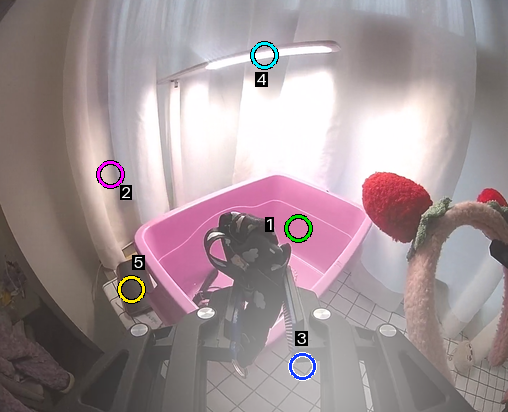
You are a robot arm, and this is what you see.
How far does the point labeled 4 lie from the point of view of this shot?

0.277 m

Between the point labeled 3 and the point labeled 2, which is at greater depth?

The point labeled 2

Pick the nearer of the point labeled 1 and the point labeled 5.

The point labeled 5

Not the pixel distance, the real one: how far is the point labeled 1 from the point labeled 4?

0.370 m

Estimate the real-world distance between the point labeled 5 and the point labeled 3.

0.375 m

